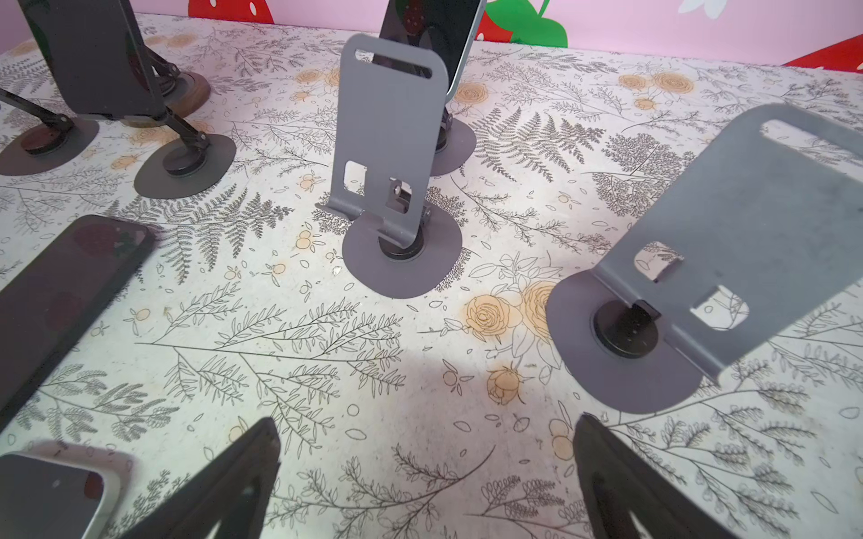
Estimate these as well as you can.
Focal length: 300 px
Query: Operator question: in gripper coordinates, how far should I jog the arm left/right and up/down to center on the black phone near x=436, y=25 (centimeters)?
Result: It's 1.0 centimeters right and 12.9 centimeters up.
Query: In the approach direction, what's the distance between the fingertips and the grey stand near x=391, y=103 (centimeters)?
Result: 9.7 centimeters ahead.
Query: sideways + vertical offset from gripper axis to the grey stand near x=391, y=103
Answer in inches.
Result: Move the gripper 0.6 inches left and 3.4 inches up.
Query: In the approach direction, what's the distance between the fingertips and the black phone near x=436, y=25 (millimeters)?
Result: Around 187 millimeters to go.
